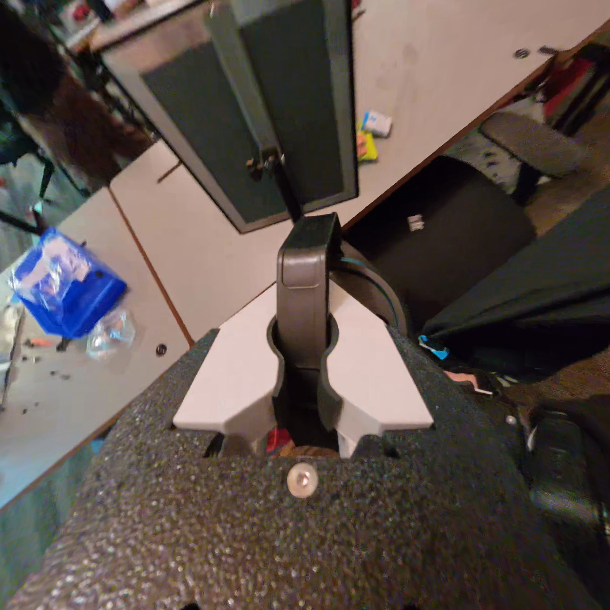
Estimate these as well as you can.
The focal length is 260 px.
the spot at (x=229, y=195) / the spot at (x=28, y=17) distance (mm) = 1867
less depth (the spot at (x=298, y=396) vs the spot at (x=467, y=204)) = spot at (x=298, y=396)
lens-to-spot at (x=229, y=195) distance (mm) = 430
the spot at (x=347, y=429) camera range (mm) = 71
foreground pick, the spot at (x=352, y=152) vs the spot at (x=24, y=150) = spot at (x=352, y=152)
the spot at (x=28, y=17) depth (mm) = 1226
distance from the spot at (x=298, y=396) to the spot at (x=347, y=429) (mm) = 33
